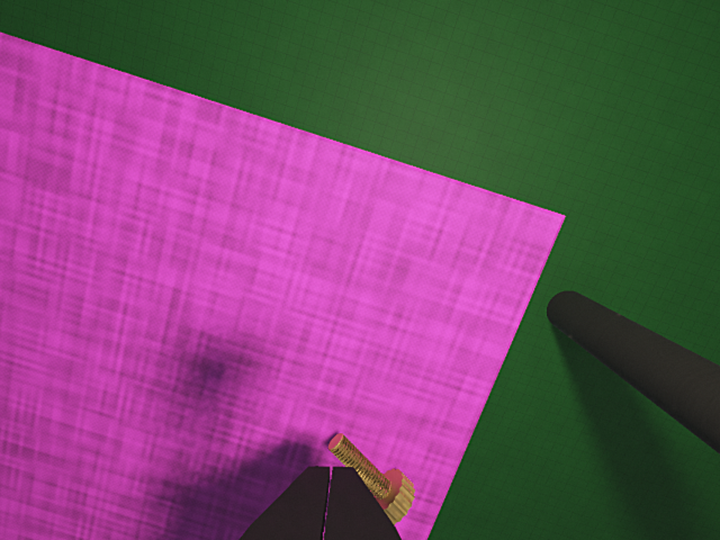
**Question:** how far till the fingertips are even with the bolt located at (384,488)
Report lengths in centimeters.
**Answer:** roughly 6.6 cm

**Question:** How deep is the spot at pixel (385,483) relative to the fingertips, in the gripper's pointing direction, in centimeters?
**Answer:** roughly 6.9 cm

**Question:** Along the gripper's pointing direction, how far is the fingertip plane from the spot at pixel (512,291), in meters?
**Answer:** roughly 0.079 m

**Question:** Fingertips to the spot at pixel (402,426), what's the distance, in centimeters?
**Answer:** roughly 9.7 cm

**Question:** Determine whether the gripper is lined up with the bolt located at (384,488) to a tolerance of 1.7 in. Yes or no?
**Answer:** no

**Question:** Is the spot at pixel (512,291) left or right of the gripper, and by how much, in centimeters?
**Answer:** right: 9.4 cm

